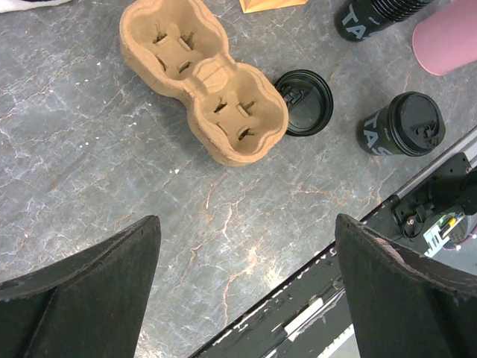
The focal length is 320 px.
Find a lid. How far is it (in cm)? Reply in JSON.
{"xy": [303, 89], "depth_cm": 45.9}
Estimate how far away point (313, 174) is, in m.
0.487
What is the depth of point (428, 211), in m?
0.547
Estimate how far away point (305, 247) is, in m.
0.473
